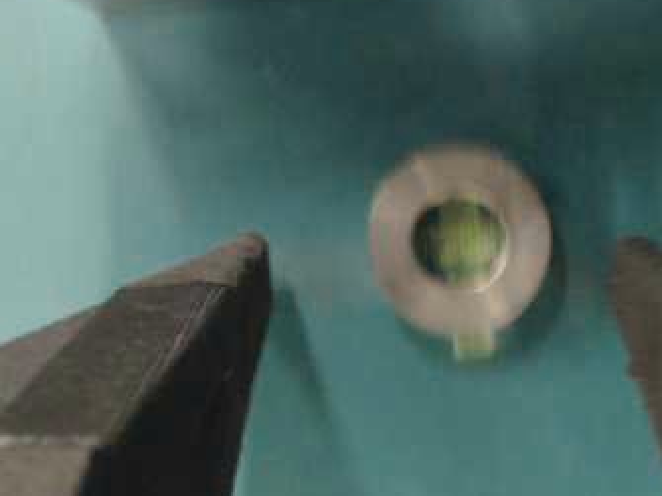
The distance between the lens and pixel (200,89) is 0.173 m.
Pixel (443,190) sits 0.166 m from the camera.
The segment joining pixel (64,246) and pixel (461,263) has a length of 0.053 m.
